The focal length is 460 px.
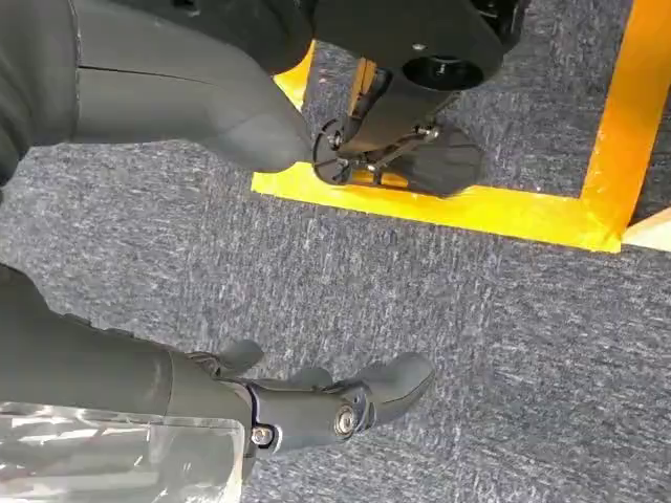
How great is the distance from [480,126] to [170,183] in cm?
54.6

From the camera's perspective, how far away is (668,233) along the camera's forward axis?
485mm

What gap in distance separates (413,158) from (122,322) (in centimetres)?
62.1

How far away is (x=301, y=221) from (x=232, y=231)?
131 mm

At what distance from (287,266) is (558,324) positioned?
0.40m

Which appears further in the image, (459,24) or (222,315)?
(222,315)

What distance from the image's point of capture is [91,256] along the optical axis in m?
0.89

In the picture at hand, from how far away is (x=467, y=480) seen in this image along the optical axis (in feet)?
2.10

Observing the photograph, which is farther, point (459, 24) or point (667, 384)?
point (667, 384)

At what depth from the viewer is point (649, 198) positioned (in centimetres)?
59.3

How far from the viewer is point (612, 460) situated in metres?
0.59

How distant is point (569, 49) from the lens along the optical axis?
24.81 inches

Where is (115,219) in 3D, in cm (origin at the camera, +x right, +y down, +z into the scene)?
(-43.4, -6.3, 86.9)

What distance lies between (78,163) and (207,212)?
1.118ft

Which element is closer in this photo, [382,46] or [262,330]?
[382,46]

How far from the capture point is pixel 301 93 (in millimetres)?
756

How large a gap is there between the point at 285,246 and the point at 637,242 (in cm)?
48.8

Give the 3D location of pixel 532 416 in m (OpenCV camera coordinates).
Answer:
(0.262, 0.222, 0.619)

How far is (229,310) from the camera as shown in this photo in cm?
77.8

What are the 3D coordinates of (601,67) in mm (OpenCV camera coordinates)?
(351, -244, 617)

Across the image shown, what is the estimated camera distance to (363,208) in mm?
711
